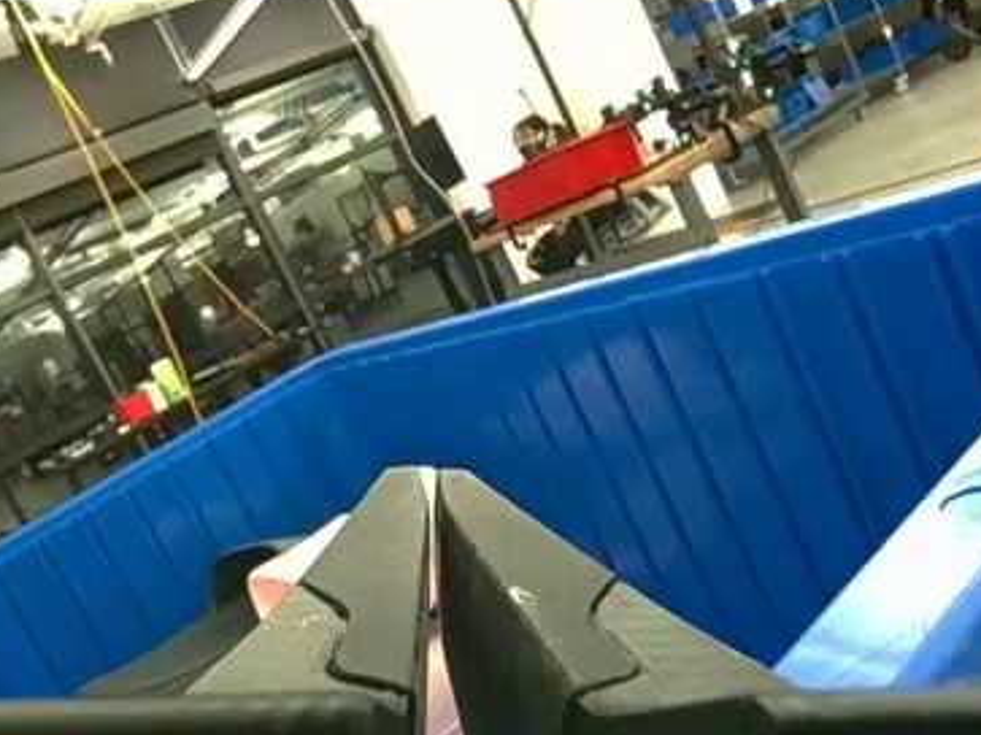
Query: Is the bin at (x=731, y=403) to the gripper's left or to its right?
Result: right
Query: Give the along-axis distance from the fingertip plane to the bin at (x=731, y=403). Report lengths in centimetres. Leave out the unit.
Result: 23
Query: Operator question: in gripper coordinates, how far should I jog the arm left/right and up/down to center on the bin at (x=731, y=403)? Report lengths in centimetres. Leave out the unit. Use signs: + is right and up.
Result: [14, -9]
